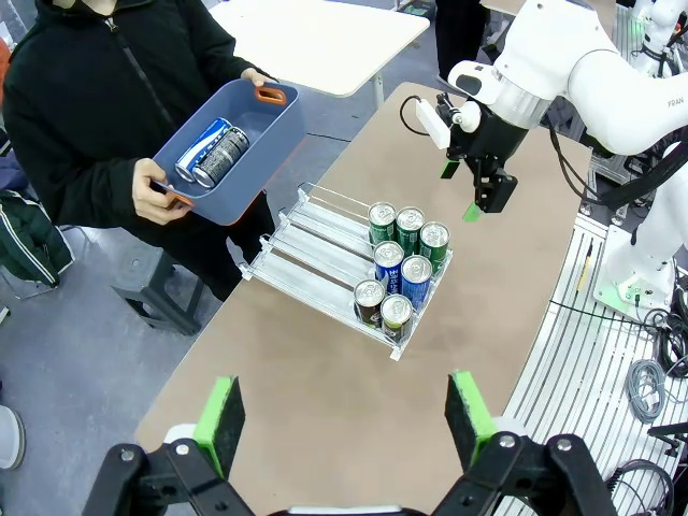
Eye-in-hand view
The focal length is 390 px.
Prompt: What's the depth of the spot at pixel 552,332 in this frame? Use a full sentence.
Response: The spot at pixel 552,332 has a depth from the camera of 0.811 m.

Prompt: Estimate the camera's range to the blue plastic bin at 270,129. Use a full sentence.
Response: The estimated depth of the blue plastic bin at 270,129 from the camera is 0.632 m.

Prompt: Report the depth value at the spot at pixel 344,304. Use a full sentence.
Response: The distance between the lens and the spot at pixel 344,304 is 0.760 m.

Prompt: Work out whether the spot at pixel 648,161 or the spot at pixel 48,76 is the more distant one. Use a full sentence.
Response: Comparing the spot at pixel 648,161 with the spot at pixel 48,76, the object at greater depth is the spot at pixel 648,161.

Prompt: What's the camera depth reading for the spot at pixel 224,101? Use a full sentence.
Response: From the viewpoint of this photo, the spot at pixel 224,101 is 0.708 m away.

Prompt: Tell me which of the spot at pixel 522,474 and the spot at pixel 460,340 sits nearer to the lens. Use a full sentence.
Response: When the spot at pixel 522,474 and the spot at pixel 460,340 are compared by distance to the camera, the closer is the spot at pixel 522,474.

